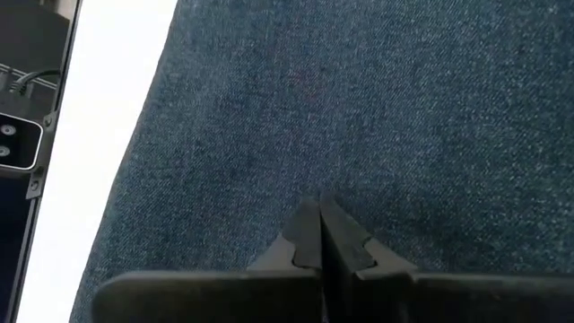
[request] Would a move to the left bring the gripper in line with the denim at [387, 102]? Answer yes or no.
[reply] No
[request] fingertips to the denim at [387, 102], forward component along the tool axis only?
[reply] Still 12 mm.
